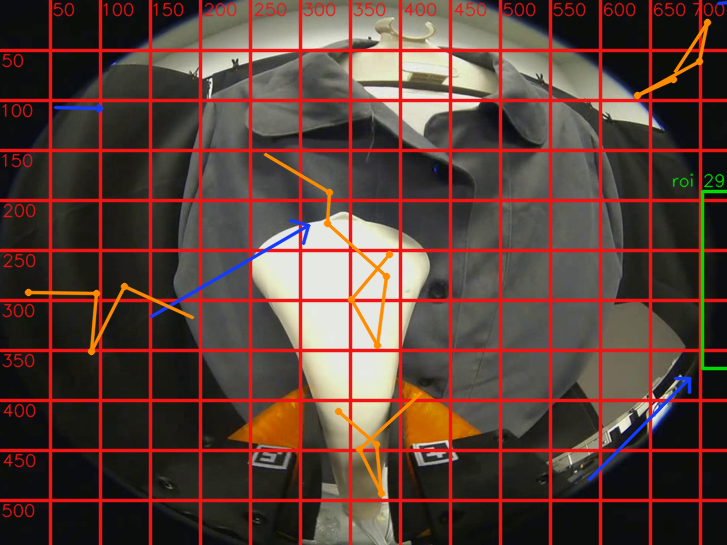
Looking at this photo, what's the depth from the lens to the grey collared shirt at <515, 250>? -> approximately 0.168m
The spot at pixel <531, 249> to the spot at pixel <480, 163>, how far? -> approximately 0.092m
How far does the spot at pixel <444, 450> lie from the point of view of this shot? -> approximately 0.058m
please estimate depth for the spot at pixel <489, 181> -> approximately 0.161m
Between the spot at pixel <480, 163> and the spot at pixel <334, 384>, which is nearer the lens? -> the spot at pixel <334, 384>
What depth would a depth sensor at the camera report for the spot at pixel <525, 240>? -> approximately 0.168m
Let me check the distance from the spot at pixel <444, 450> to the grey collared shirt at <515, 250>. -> approximately 0.170m
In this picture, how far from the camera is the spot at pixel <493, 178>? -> approximately 0.160m
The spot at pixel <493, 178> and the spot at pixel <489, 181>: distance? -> approximately 0.006m
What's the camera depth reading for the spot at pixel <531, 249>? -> approximately 0.170m
